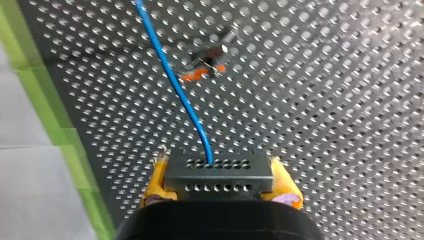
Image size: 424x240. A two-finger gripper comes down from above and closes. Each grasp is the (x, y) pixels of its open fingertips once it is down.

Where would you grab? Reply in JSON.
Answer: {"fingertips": [[199, 40], [226, 75]]}

